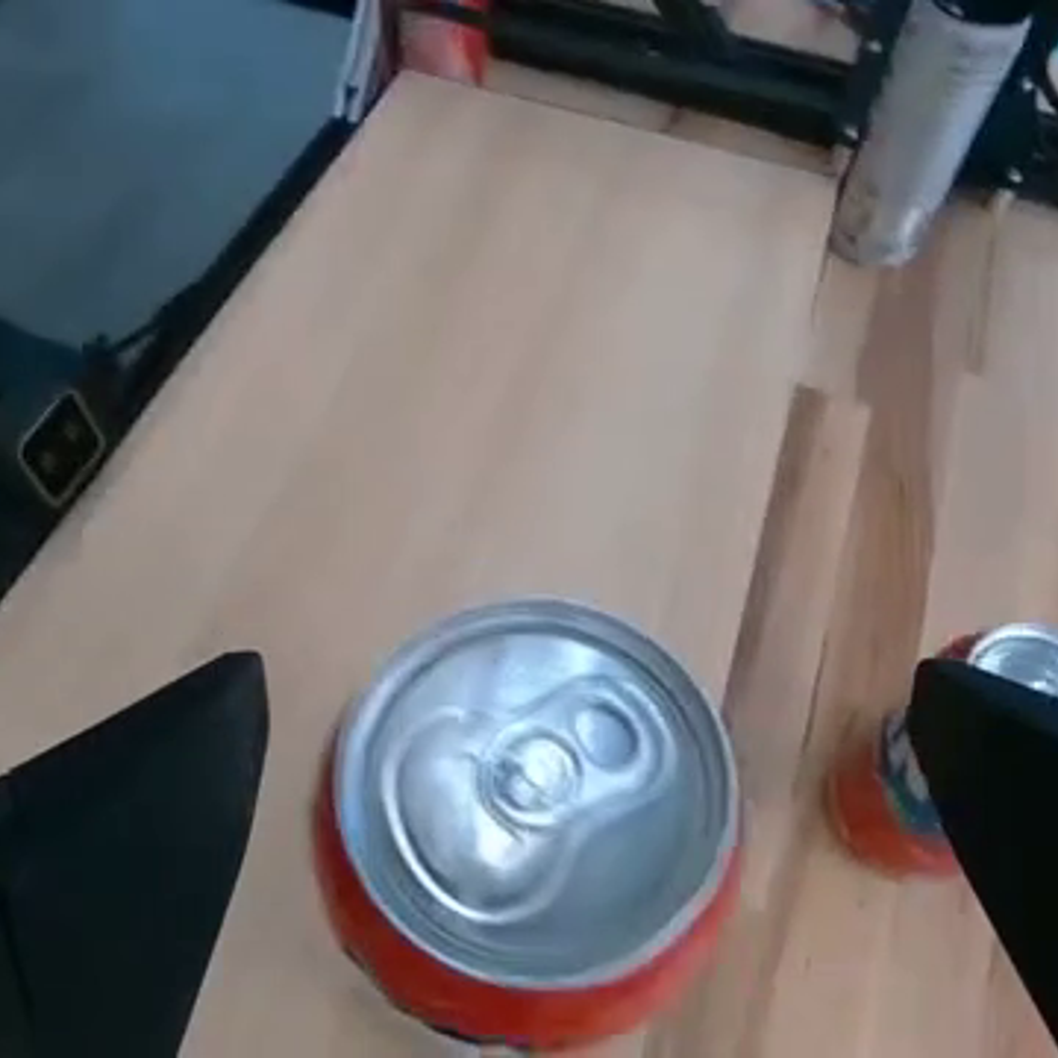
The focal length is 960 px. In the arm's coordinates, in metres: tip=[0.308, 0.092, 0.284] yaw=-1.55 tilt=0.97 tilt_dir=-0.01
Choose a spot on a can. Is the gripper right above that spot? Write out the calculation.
Can: at (527, 794)
Going straight down, the gripper lands at: (590, 777)
Offset right in the image ≈ -0.008 m
Offset up in the image ≈ -0.003 m
Image right, in the arm's axes = (cos(yaw), sin(yaw)) = (cos(-1.55), sin(-1.55)) = (0.021, -1.000)
Image up, in the arm's axes = (-sin(yaw), cos(yaw)) = (1.000, 0.021)
Move = offset right * image right + offset up * image up = -0.008 * (0.021, -1.000) + (-0.003) * (1.000, 0.021) = (-0.003, 0.008) m
Goal = tip + move = (0.308, 0.092) + (-0.003, 0.008) = (0.305, 0.100) m
Distance to move = sqrt((-0.003)^2 + 0.008^2) = 0.009 m
Lined up (within 0.02 m)? 0.009 < 0.02, so yes
